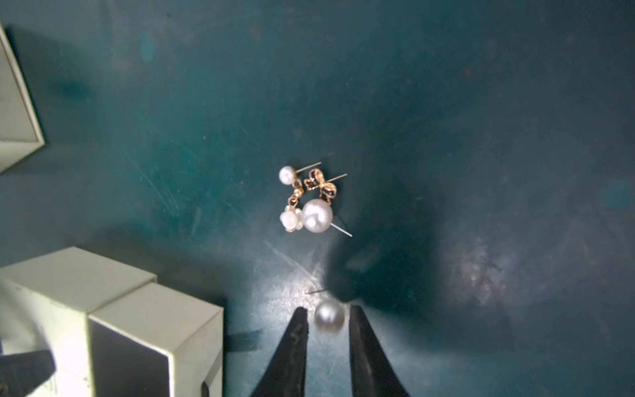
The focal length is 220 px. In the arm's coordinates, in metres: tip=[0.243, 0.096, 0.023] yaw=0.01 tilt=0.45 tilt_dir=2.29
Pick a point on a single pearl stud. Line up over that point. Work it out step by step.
Single pearl stud: at (328, 316)
Going straight down, the gripper lands at: (329, 301)
Gap right in the image ≈ 0.000 m
Gap up in the image ≈ -0.007 m
Image right, in the arm's axes = (cos(yaw), sin(yaw)) = (cos(0.01), sin(0.01)) = (1.000, 0.010)
Image up, in the arm's axes = (-sin(yaw), cos(yaw)) = (-0.010, 1.000)
Move = gap right * image right + gap up * image up = 0.000 * (1.000, 0.010) + (-0.007) * (-0.010, 1.000) = (0.000, -0.007) m
New position = tip + move = (0.243, 0.096) + (0.000, -0.007) = (0.243, 0.089) m
Length of the move = sqrt(0.000^2 + (-0.007)^2) = 0.007 m
Lined up before the move (within 0.02 m)? 0.007 < 0.02, so yes
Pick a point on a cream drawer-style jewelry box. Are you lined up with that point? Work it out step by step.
Cream drawer-style jewelry box: at (137, 326)
Going straight down, the gripper lands at: (329, 301)
Gap right in the image ≈ -0.086 m
Gap up in the image ≈ -0.009 m
Image right, in the arm's axes = (cos(yaw), sin(yaw)) = (cos(0.01), sin(0.01)) = (1.000, 0.010)
Image up, in the arm's axes = (-sin(yaw), cos(yaw)) = (-0.010, 1.000)
Move = gap right * image right + gap up * image up = -0.086 * (1.000, 0.010) + (-0.009) * (-0.010, 1.000) = (-0.086, -0.010) m
New position = tip + move = (0.243, 0.096) + (-0.086, -0.010) = (0.157, 0.086) m
Length of the move = sqrt((-0.086)^2 + (-0.010)^2) = 0.087 m
Lined up (within 0.02 m)? 0.087 >= 0.02, so no
